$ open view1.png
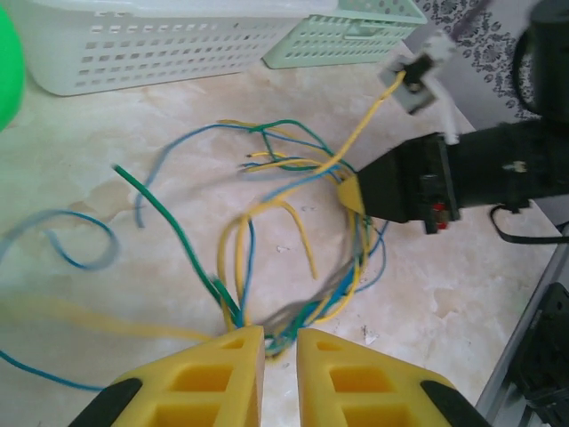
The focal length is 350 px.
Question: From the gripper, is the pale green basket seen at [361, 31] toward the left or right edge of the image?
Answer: right

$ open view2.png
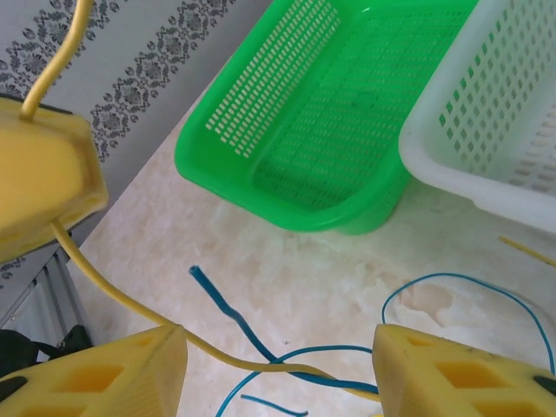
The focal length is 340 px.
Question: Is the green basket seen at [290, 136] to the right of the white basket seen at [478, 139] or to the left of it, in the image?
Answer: left

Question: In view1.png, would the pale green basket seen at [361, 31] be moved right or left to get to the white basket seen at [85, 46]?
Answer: left

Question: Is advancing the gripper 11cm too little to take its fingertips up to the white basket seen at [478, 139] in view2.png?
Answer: yes

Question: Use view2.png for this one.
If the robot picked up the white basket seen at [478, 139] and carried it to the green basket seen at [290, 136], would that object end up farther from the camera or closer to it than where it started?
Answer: farther

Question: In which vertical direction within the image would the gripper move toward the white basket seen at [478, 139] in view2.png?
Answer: up

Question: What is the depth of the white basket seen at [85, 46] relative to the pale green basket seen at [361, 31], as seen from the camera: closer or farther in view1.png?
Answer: closer

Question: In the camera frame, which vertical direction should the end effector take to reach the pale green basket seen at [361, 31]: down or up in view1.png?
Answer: up

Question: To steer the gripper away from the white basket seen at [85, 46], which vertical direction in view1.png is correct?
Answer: down

